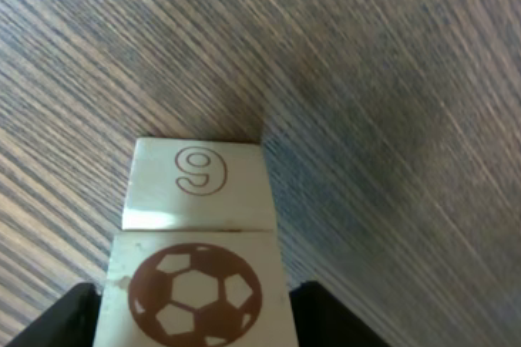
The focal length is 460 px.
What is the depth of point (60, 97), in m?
0.107
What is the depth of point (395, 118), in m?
0.111
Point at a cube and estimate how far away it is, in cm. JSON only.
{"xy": [195, 329], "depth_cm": 6.8}
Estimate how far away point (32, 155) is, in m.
0.116
